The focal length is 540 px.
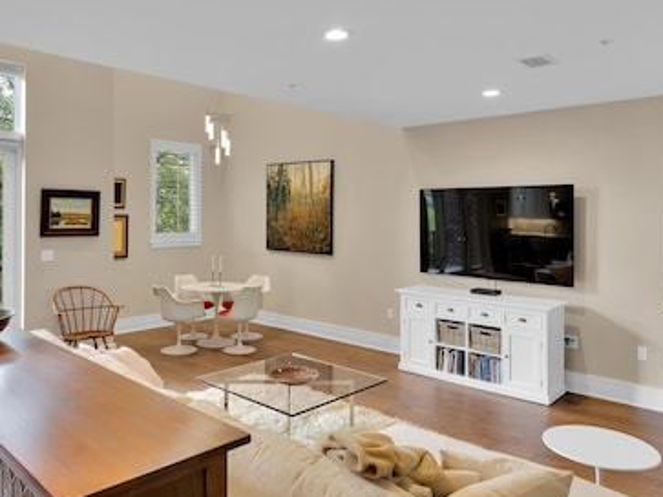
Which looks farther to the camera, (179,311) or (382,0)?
(179,311)

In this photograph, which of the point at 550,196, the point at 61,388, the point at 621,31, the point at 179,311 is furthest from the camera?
the point at 179,311

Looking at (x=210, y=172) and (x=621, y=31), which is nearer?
(x=621, y=31)

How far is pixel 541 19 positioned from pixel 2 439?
2783mm

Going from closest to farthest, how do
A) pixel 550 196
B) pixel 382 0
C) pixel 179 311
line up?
pixel 382 0
pixel 550 196
pixel 179 311

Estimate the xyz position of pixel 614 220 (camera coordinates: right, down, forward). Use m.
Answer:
(2.37, -0.26, 4.73)

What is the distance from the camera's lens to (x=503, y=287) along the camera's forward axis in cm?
538

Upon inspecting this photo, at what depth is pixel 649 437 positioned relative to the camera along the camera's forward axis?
13.5ft

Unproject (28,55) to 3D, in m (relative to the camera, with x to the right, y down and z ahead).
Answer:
(-2.99, -1.90, 4.97)

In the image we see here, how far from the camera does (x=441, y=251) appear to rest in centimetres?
564

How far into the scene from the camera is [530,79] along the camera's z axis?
3.86m

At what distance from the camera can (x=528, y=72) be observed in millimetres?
3664

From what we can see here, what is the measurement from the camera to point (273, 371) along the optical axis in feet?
13.1

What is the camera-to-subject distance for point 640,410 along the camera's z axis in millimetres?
4628

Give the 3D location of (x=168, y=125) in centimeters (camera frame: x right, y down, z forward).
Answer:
(-223, -168, 708)

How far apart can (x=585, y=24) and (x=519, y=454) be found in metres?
2.68

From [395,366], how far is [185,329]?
287 cm

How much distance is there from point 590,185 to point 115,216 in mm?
5287

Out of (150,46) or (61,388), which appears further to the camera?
(150,46)

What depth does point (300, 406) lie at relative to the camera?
3.56 m

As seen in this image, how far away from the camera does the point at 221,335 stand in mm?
6818

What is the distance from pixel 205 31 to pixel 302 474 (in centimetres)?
227

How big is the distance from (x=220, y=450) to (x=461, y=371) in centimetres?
418
